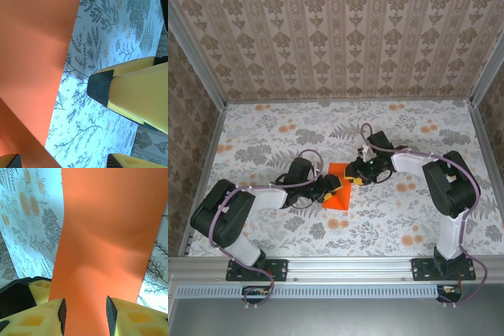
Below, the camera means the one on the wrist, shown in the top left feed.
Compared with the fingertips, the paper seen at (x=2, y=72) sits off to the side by 3.6 centimeters to the left.
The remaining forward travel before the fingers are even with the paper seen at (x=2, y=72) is 2.6 centimeters.
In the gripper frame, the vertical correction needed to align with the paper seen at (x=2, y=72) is 4.2 centimeters up.
